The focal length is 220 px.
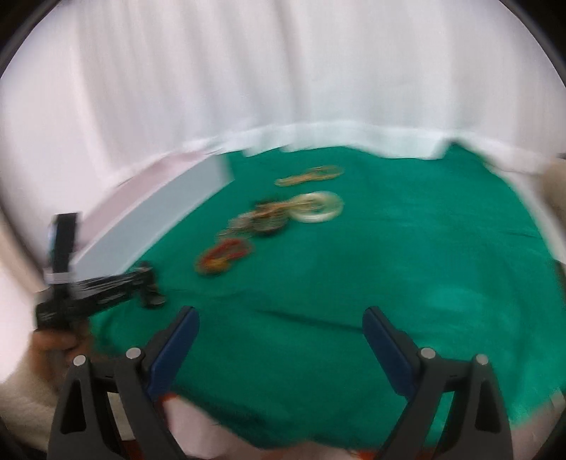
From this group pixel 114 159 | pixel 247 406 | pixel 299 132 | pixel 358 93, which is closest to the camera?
pixel 247 406

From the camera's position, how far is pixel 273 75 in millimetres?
537

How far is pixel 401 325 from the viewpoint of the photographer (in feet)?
0.652

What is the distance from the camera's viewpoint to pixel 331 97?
49.8 cm

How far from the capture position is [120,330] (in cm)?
24.1

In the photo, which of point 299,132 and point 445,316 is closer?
point 445,316

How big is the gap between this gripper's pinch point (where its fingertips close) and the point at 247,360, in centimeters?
11.8

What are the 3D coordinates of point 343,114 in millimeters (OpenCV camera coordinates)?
(184, -372, 521)

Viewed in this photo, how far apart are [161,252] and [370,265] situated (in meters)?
0.335

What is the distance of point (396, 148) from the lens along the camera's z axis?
0.503 meters

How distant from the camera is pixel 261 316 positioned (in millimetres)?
241

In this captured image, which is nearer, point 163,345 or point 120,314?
point 163,345

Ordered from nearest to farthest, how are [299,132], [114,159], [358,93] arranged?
1. [358,93]
2. [299,132]
3. [114,159]

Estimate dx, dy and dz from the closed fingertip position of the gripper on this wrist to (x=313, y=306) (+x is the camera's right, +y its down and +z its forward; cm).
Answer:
(3.9, 3.4, 11.1)

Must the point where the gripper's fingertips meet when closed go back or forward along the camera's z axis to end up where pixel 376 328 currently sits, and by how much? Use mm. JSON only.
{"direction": "back", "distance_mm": 39}

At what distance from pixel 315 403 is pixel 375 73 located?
25.84 inches

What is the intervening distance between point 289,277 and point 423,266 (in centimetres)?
18.7

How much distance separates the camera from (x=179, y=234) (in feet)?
1.244

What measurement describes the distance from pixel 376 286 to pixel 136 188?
2.382 feet

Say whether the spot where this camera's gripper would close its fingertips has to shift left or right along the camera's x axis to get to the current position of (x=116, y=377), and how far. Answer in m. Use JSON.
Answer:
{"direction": "left", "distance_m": 0.058}

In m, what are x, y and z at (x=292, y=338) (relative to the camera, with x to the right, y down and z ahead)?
(0.014, 0.100, 0.215)

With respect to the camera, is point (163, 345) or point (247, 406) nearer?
point (163, 345)

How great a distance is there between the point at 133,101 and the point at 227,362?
1.005 meters

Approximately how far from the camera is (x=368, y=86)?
1.384 ft

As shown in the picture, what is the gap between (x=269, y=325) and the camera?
0.757 feet

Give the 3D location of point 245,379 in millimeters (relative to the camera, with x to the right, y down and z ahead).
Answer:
(-35, 137, 188)

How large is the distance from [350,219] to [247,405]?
305mm
